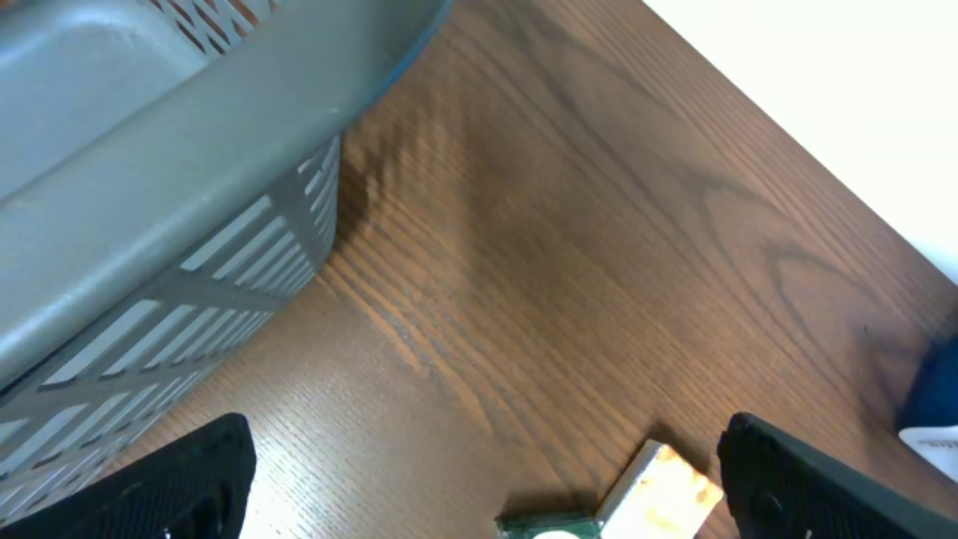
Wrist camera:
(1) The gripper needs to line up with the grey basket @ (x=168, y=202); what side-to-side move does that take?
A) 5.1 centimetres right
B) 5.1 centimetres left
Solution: B)
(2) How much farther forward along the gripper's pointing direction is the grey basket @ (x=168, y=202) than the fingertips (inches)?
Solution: 0.2 inches
